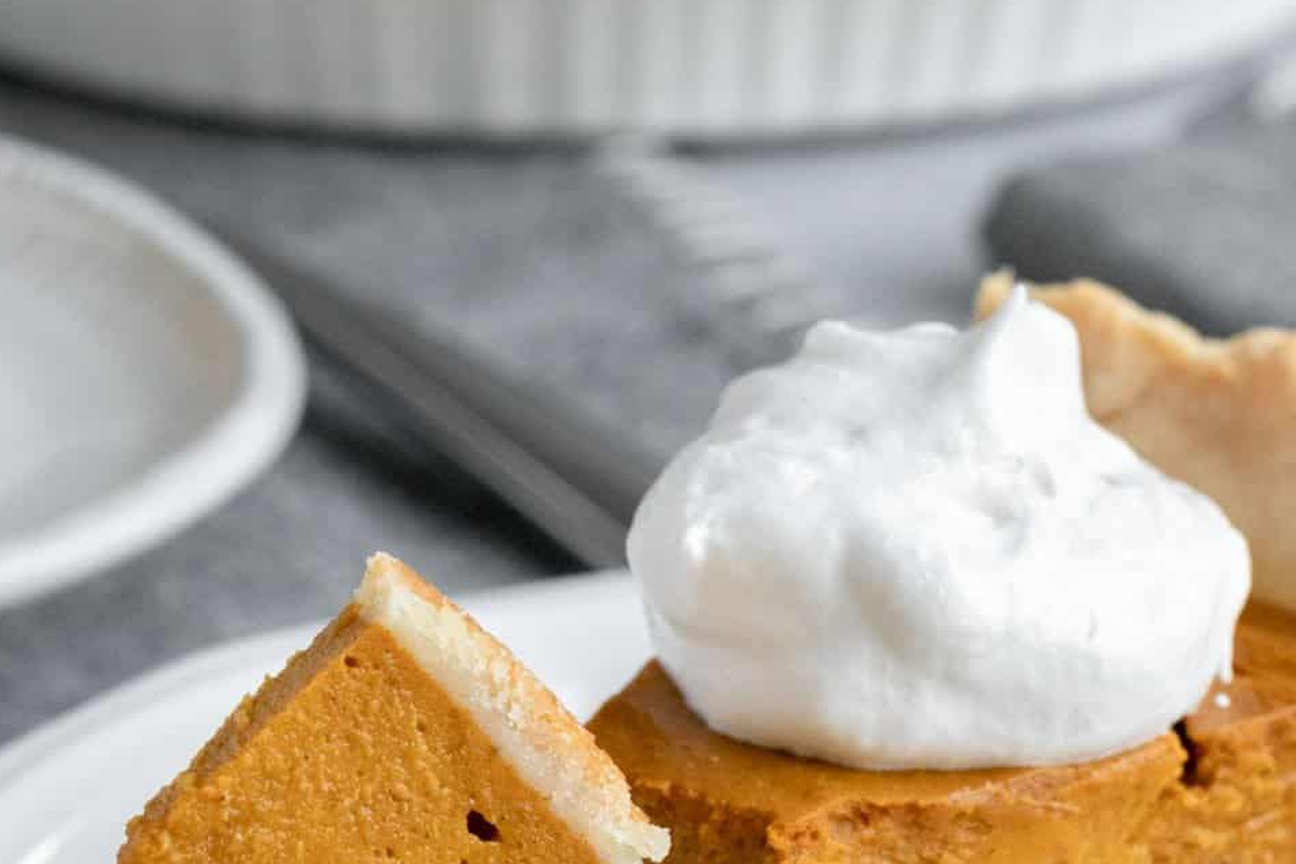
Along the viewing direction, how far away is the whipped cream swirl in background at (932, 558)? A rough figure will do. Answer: about 32 cm
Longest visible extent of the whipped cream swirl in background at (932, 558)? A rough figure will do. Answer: about 5 cm
